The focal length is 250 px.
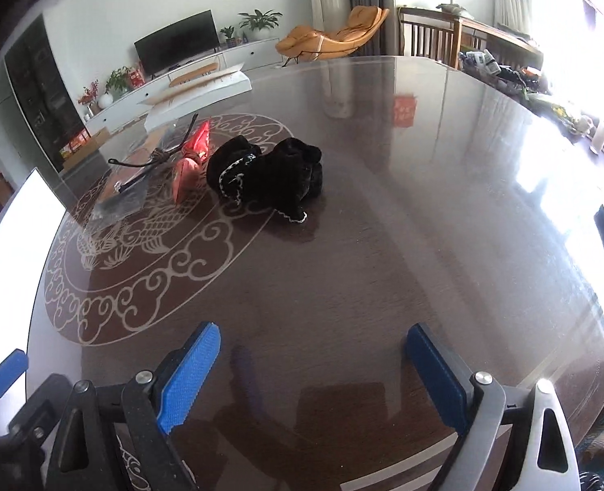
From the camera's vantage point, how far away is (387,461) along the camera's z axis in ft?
0.26

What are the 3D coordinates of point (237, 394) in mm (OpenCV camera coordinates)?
(-34, 76, 110)

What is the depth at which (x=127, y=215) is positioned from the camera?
0.692 ft

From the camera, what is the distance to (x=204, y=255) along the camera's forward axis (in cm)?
16.7

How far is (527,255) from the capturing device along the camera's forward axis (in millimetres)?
126

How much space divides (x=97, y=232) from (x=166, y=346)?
187 millimetres

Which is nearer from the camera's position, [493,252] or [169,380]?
[169,380]

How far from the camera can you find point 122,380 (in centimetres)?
11.7

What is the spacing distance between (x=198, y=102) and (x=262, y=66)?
2497 mm

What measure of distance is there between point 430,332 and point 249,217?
5.58 inches

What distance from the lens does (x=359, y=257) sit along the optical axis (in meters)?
0.15

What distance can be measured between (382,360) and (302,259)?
7.5 cm

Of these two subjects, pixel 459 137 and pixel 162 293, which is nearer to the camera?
pixel 162 293

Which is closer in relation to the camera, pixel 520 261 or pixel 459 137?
pixel 520 261

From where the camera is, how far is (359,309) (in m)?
0.13

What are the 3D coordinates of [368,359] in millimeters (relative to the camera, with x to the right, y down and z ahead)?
(33, 56, 112)

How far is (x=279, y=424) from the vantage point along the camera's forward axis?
0.10 metres
